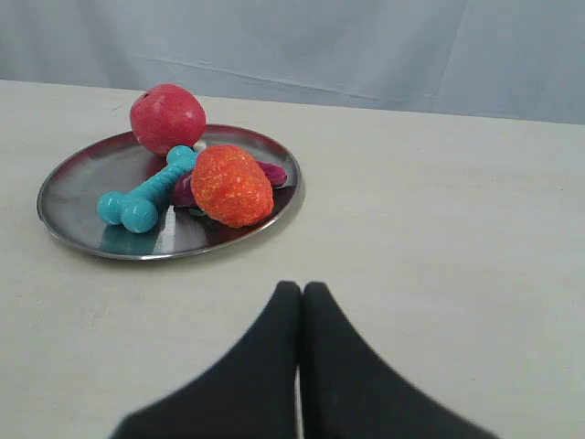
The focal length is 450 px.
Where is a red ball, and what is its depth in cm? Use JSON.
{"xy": [166, 118], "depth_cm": 50.5}
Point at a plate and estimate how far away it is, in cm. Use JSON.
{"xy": [69, 187], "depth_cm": 47.2}
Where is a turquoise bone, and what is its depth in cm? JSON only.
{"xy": [147, 194], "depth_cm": 43.6}
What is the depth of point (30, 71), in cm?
119.7
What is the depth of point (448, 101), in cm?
104.8
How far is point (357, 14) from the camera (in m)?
0.993
